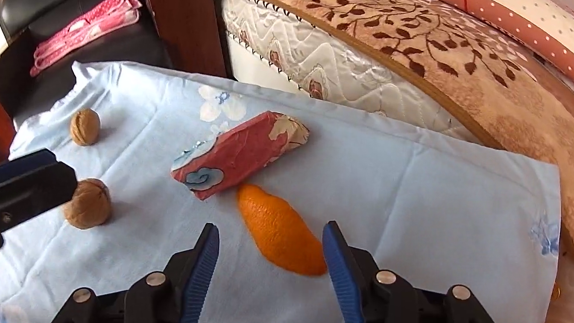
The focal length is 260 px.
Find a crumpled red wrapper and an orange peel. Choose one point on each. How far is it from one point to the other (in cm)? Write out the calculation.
Crumpled red wrapper: pixel (243, 154), depth ≈ 16.4 cm
Orange peel: pixel (281, 236), depth ≈ 13.4 cm
Difference in the image plane ≈ 4.9 cm
Depth difference = 16.4 − 13.4 = 3.0 cm
Total distance = √(difference in the image plane² + depth difference²) = √(4.9² + 3.0²) = 5.7 cm
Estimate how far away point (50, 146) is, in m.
0.207
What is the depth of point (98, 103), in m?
0.235
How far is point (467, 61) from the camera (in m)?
0.243
